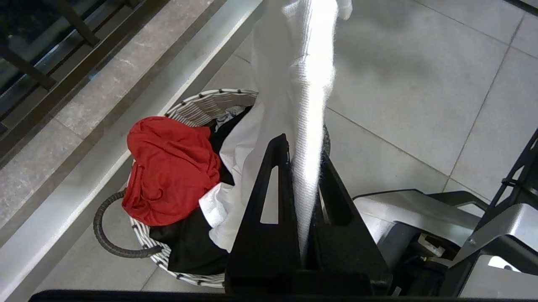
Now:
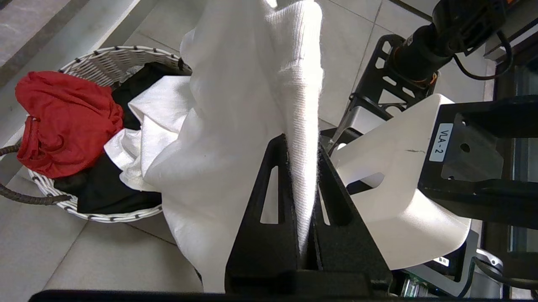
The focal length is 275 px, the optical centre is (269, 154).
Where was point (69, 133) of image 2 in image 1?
[169, 187]
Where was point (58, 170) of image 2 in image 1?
[155, 218]
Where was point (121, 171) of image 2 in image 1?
[211, 228]
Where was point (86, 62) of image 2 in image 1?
[190, 105]
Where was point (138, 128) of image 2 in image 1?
[233, 183]
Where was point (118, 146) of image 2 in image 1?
[212, 201]
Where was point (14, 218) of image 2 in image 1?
[113, 233]
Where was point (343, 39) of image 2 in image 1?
[464, 66]
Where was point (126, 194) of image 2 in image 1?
[215, 256]
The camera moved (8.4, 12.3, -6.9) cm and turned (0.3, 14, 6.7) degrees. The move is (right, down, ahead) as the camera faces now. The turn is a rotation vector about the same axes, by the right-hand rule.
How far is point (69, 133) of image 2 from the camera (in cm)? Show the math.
Same point in image 1: (169, 187)
Lens distortion: small
Without the rotation = (169, 187) rotated by (-0.3, -14, -6.7) degrees = (89, 210)
Shift in y = 210 - 133 = 77 px
Pixels from centre = 210 - 154 = 56 px
Depth = (focal length * move down - pixels from centre * move ahead) / shift = (275 * 12.3 - 56 * (-6.9)) / 77 = (3382.5 - (-386.4)) / 77 = 3768.9 / 77 = 48.9 cm
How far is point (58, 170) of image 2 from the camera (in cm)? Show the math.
Same point in image 1: (155, 218)
Lens distortion: small
Without the rotation = (155, 218) rotated by (-0.3, -14, -6.7) degrees = (76, 248)
Shift in y = 248 - 170 = 78 px
Pixels from centre = 248 - 154 = 94 px
Depth = (focal length * move down - pixels from centre * move ahead) / shift = (275 * 12.3 - 94 * (-6.9)) / 78 = (3382.5 - (-648.6)) / 78 = 4031.1 / 78 = 51.7 cm
